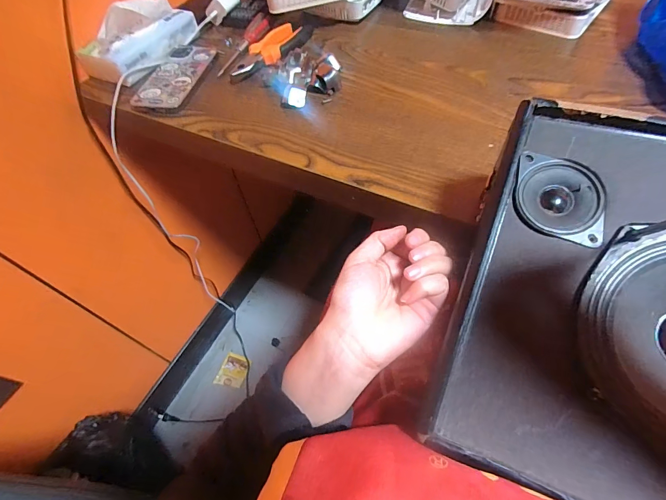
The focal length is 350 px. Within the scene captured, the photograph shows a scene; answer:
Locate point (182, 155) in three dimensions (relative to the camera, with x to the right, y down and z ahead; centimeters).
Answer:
(-30.3, -19.1, 70.4)

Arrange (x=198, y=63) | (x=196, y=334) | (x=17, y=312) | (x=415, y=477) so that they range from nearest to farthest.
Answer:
(x=415, y=477) → (x=198, y=63) → (x=17, y=312) → (x=196, y=334)

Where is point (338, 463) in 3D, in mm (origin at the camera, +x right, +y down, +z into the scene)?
(3, 113, 185)

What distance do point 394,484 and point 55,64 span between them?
63.1cm

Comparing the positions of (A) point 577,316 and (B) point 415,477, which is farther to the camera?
(A) point 577,316

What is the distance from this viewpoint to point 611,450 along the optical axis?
18.9cm

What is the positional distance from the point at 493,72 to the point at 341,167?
0.808 ft

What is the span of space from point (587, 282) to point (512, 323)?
0.163 feet

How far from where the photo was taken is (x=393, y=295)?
25.7 centimetres

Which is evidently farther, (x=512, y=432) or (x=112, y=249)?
(x=112, y=249)

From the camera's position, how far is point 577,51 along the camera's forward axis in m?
0.459

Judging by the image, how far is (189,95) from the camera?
1.428 ft

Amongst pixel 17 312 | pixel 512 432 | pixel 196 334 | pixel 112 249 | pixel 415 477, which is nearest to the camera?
pixel 415 477

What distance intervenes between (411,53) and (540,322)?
16.21 inches

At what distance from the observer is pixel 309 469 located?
7.02 inches

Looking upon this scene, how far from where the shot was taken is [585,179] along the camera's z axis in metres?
0.225

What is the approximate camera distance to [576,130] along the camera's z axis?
0.230 meters

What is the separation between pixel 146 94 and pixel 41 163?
0.216 meters

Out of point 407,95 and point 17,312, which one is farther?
point 17,312

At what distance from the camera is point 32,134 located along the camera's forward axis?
1.582 feet

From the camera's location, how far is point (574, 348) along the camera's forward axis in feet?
0.671

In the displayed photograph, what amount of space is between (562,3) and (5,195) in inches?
30.01

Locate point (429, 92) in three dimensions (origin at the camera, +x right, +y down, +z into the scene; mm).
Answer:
(117, -193, 426)
